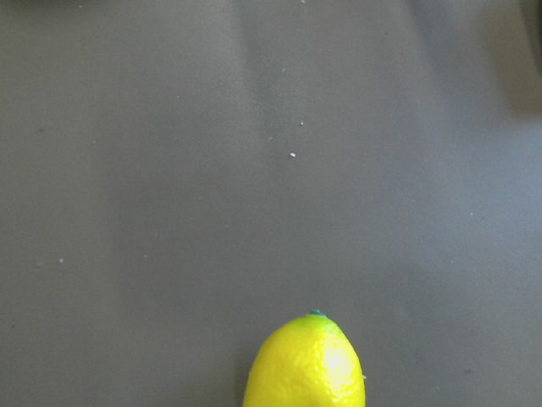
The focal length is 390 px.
Depth estimate for the spot at pixel (325, 170), please.
a) 950 mm
b) 139 mm
c) 264 mm
d) 500 mm
-> c
Depth estimate for the spot at pixel (368, 104), please.
a) 272 mm
b) 489 mm
-> a
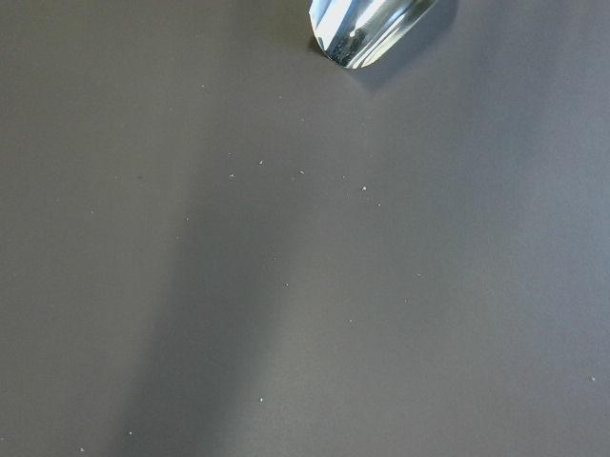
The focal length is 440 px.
Depth estimate for the spot at pixel (221, 389), please.
a) 627 mm
b) 117 mm
c) 205 mm
d) 358 mm
-> d
Depth estimate for the spot at pixel (87, 208), please.
a) 654 mm
b) 1142 mm
c) 375 mm
d) 1994 mm
-> c
